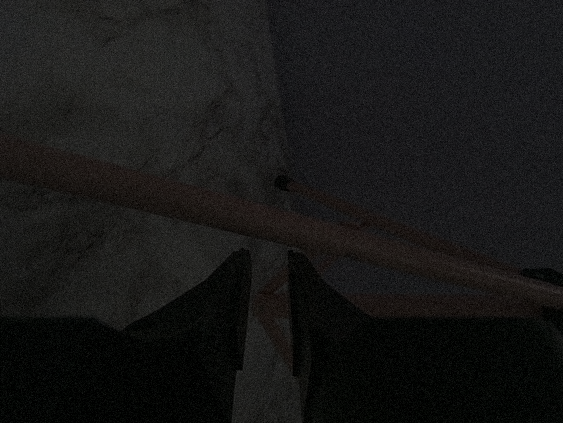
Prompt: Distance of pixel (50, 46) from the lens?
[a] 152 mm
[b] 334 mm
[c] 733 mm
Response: [a] 152 mm

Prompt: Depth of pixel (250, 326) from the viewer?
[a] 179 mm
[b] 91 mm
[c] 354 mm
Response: [c] 354 mm

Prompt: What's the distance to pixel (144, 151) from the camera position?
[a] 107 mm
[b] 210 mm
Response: [b] 210 mm

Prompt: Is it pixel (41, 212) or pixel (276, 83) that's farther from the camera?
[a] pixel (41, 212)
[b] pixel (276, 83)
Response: [b] pixel (276, 83)

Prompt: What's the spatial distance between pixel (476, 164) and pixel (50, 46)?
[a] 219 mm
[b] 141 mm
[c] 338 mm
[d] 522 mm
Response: [d] 522 mm

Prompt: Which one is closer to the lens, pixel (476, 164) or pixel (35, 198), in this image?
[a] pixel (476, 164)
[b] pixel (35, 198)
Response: [b] pixel (35, 198)

